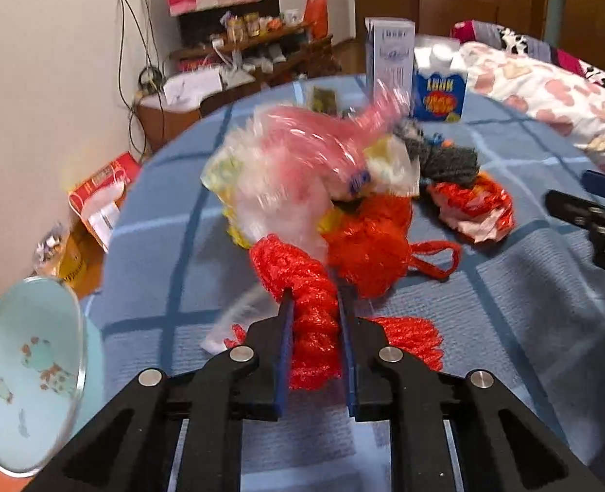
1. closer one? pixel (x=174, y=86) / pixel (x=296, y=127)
pixel (x=296, y=127)
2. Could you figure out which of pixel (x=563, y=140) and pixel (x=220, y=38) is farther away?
pixel (x=220, y=38)
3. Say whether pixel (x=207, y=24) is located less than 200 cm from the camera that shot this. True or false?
True
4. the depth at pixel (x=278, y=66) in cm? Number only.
143.7
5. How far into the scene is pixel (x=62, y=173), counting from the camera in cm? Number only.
100.1
